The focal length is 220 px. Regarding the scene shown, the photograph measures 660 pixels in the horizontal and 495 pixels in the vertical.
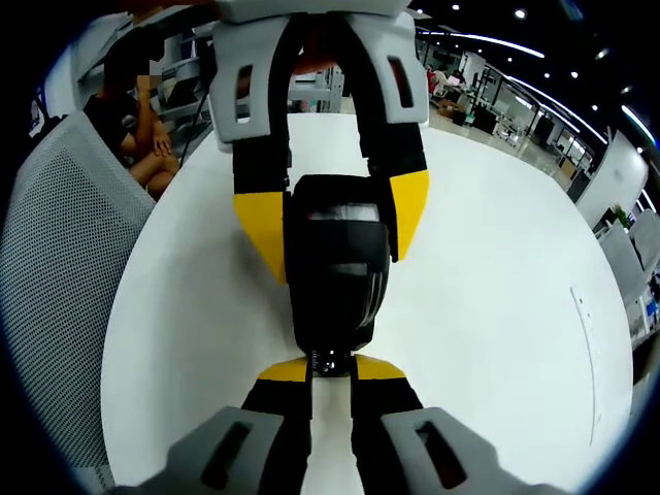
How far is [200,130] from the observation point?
3.398 feet

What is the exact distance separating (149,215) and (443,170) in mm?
411

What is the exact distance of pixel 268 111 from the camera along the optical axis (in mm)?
68

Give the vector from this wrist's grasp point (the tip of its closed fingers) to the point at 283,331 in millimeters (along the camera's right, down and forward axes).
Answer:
(-38, -12, 9)

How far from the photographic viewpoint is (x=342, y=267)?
8.2 cm

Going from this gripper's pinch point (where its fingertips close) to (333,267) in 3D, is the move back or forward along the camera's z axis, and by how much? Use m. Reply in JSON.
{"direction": "back", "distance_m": 0.044}

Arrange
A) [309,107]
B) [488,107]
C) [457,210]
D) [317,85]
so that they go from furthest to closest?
[488,107]
[309,107]
[317,85]
[457,210]

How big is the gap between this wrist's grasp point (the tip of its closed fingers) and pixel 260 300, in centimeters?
6.7

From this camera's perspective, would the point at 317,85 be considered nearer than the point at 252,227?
No

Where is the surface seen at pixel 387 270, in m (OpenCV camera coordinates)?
(0.022, 0.006, 0.088)

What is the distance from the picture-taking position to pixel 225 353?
4.71 inches

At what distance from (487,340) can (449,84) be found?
4917mm

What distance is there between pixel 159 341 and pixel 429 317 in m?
0.204

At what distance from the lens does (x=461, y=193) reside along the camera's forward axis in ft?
0.840

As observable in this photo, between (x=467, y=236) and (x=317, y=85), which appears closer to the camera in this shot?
(x=467, y=236)

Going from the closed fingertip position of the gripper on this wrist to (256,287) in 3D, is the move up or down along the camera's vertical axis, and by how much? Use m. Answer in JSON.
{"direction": "up", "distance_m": 0.038}

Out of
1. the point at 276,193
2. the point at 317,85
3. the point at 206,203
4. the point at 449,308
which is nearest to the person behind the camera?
the point at 276,193

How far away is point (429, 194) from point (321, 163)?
0.140 m

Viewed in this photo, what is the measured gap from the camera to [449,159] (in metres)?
0.320

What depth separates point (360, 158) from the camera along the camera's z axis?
274 millimetres

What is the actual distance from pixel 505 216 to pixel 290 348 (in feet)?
1.067

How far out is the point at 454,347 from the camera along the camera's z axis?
0.134 metres

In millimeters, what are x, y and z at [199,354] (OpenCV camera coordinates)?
(-91, 67, 115)

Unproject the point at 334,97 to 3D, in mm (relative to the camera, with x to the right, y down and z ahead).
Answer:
(2, -632, 708)

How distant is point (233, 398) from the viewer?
10.3cm

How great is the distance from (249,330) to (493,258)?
0.241 m
